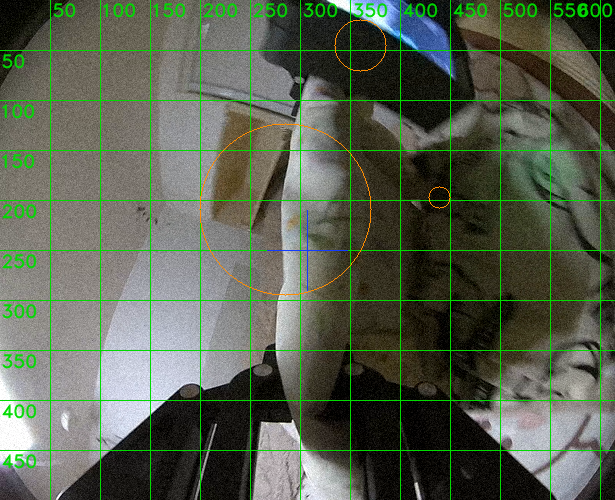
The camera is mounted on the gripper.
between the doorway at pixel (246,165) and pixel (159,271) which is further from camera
The doorway at pixel (246,165).

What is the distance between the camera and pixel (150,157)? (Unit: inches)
Its depth is about 34.1 in.

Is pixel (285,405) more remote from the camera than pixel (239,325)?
nope

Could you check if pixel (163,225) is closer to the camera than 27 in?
nope

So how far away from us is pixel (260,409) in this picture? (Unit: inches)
Estimated at 2.5 in.

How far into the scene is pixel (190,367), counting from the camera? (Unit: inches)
Around 39.1 in.

